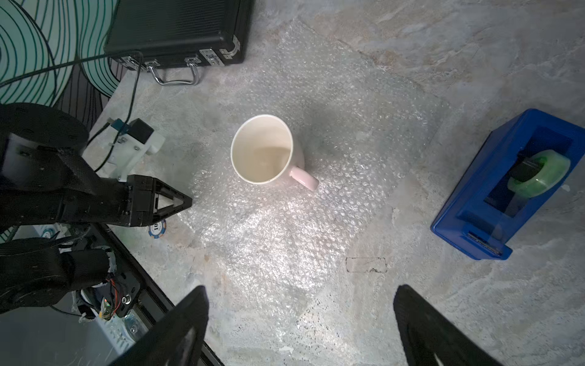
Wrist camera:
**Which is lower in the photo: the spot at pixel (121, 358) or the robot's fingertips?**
the spot at pixel (121, 358)

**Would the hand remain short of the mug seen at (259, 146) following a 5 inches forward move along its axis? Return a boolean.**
true

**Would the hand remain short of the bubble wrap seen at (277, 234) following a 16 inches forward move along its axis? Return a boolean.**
false

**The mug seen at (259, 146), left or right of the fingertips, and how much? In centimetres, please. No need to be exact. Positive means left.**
6

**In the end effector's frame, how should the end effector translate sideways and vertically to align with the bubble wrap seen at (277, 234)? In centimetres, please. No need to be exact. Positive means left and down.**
(3, 13)

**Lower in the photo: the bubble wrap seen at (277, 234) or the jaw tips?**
the jaw tips

